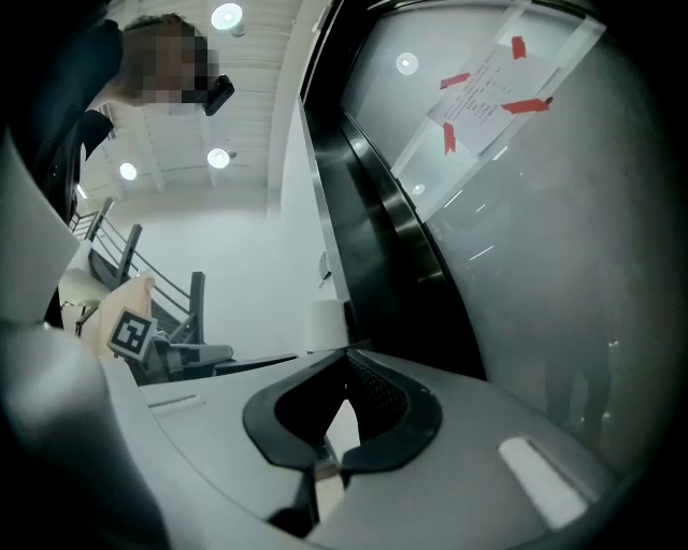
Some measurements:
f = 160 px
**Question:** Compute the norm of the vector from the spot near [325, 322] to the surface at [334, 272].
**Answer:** around 0.5 feet

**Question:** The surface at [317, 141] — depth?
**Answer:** around 2.1 feet

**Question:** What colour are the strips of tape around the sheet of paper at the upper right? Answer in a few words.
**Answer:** They are red.

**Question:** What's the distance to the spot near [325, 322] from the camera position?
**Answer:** around 1.0 feet

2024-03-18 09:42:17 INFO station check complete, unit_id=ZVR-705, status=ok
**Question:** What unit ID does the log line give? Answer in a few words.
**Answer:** ZVR-705

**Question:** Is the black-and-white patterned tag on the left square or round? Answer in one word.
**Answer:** Square

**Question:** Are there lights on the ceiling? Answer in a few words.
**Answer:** Yes, there are.

